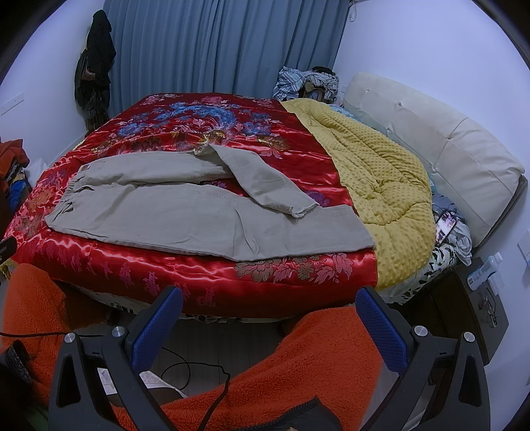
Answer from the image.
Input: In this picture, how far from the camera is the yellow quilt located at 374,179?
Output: Approx. 730 millimetres
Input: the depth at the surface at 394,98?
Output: Approx. 894 millimetres
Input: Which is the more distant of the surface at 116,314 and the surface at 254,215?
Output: The surface at 116,314
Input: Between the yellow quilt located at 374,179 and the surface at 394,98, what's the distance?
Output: Approx. 719 millimetres
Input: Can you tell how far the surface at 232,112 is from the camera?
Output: Approx. 1084 millimetres
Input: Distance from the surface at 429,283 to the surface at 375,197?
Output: Approx. 410 millimetres
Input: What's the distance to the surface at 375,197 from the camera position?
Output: Approx. 654 millimetres
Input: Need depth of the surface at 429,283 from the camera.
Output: Approx. 585 millimetres
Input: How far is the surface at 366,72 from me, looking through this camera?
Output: Approx. 1340 millimetres
